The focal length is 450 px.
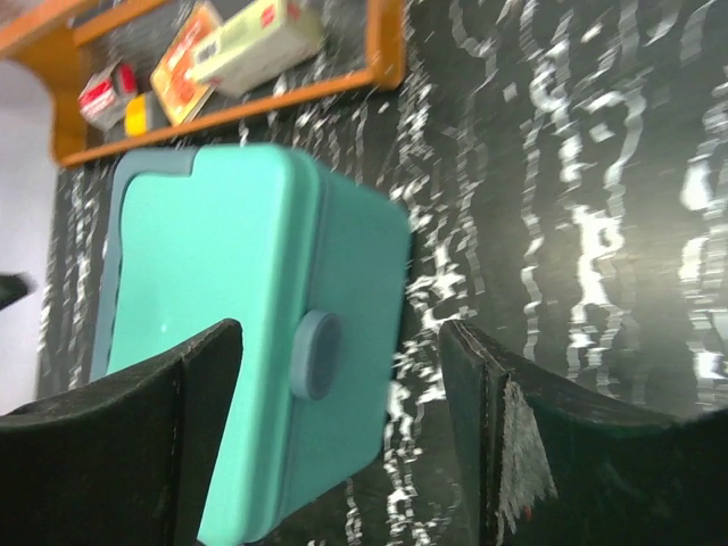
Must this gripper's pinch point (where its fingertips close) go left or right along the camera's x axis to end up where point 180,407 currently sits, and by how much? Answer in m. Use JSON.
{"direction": "left", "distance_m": 0.033}

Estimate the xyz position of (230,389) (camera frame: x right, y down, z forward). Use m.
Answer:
(-0.041, 0.035, 0.138)

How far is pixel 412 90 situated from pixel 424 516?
0.33m

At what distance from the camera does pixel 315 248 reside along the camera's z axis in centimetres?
23.5

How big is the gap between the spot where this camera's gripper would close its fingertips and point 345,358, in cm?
13.1

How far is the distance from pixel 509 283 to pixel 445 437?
0.392 feet

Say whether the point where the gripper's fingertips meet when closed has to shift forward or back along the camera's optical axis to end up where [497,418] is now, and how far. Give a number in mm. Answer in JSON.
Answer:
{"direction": "back", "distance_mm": 58}

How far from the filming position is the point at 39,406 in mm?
79

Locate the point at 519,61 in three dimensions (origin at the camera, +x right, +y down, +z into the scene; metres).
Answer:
(0.108, -0.151, 0.312)

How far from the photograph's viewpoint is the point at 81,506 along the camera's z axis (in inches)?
2.54

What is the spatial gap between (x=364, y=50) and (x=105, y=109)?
34.7 centimetres

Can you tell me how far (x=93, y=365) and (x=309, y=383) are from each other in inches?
6.27

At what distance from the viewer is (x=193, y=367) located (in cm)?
10.7

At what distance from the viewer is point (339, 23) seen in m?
0.40

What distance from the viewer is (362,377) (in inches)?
11.82

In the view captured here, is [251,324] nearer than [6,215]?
Yes

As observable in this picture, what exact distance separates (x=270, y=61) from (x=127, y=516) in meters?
0.40

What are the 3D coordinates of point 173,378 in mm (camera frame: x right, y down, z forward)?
(-41, 22, 96)

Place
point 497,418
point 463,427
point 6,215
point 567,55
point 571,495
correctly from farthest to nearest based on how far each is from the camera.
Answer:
point 6,215 → point 567,55 → point 463,427 → point 497,418 → point 571,495

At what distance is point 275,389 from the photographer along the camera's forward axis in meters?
0.22

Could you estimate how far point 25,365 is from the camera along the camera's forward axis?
65.0cm

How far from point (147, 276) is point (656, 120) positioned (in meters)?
0.32

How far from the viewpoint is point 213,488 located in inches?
8.89

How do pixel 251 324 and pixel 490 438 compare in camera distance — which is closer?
pixel 490 438

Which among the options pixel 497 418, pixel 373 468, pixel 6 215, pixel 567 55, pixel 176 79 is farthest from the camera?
pixel 6 215

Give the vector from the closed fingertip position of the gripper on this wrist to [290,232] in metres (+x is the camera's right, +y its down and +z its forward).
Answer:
(-0.028, -0.039, 0.071)

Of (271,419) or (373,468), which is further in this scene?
(373,468)
